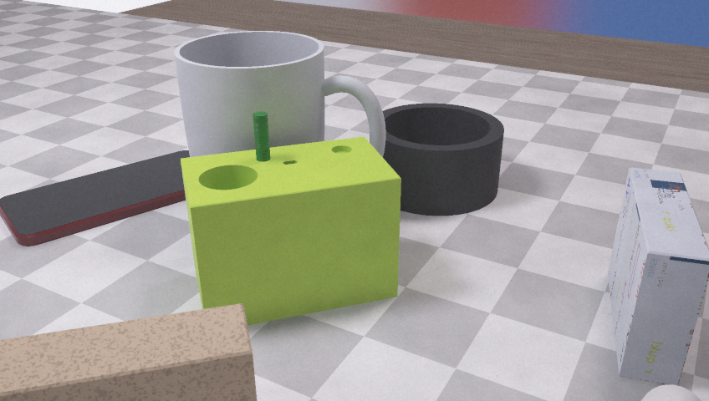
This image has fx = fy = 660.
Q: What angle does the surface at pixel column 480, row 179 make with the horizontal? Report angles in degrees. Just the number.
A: 90
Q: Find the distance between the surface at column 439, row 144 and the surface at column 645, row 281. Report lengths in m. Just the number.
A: 0.25
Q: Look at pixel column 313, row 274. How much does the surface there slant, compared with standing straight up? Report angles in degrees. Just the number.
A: 0
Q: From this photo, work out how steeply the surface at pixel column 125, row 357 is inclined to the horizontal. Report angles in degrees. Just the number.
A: 0
